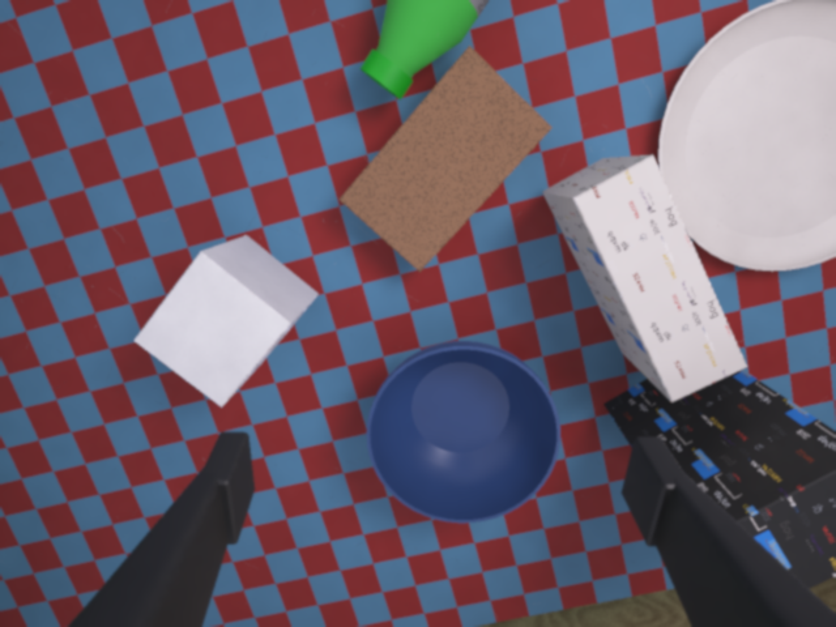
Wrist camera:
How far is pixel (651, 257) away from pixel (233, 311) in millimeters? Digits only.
233
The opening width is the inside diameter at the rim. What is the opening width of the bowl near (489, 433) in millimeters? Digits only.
121
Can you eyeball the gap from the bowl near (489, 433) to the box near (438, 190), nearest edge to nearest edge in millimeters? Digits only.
48
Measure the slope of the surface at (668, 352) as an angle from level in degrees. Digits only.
0
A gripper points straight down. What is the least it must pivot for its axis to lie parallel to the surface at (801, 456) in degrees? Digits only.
0
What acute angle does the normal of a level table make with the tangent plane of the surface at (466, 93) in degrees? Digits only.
90
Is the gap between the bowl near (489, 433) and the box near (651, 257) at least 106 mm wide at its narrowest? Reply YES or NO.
NO
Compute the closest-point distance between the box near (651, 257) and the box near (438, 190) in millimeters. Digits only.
27
